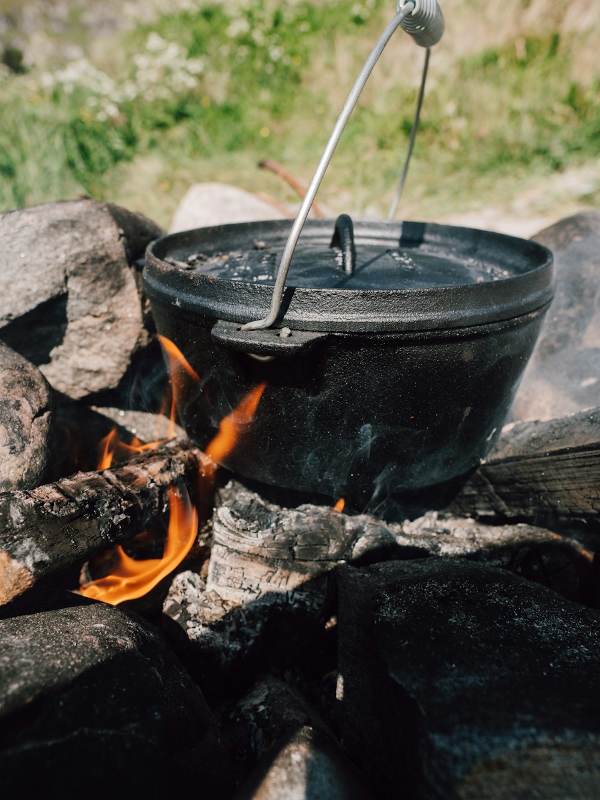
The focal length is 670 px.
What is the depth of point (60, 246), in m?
0.553
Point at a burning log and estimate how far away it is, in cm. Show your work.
Position in the image: (304, 564)
Opposite edges: (167, 599), (579, 545)
Size in the image = √((579 − 167)² + (599 − 545)²) = 416 px
Actual size ≈ 28.0 cm
Distance from the camera = focal length × actual size ÷ size in the image = 670 × 28.0 ÷ 416 = 45.1 cm
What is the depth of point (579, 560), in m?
0.468
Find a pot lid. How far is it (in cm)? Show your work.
Position in the image: (353, 275)
Opposite edges: (148, 269), (551, 278)
Size in the image = √((551 − 148)² + (278 − 269)²) = 403 px
Actual size ≈ 28.0 cm
Distance from the camera = focal length × actual size ÷ size in the image = 670 × 28.0 ÷ 403 = 46.6 cm
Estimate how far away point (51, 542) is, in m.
0.383
